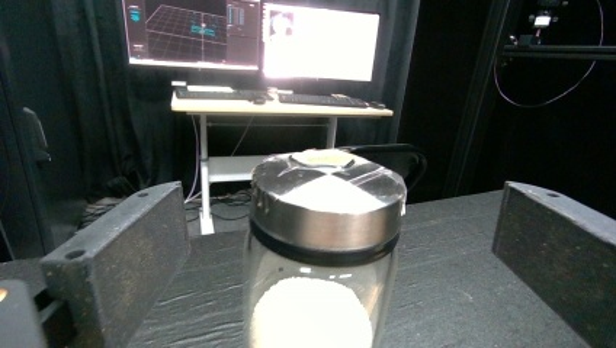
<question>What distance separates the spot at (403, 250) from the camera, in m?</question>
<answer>0.267 meters.</answer>
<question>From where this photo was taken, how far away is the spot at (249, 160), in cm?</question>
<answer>162.1 centimeters.</answer>
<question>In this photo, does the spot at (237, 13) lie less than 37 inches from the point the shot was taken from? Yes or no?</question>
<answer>No.</answer>
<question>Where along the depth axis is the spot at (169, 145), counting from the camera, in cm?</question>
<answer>185.4 centimeters.</answer>
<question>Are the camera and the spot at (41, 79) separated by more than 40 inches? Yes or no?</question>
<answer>Yes.</answer>
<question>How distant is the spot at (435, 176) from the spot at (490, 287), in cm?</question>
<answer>118.4 centimeters.</answer>
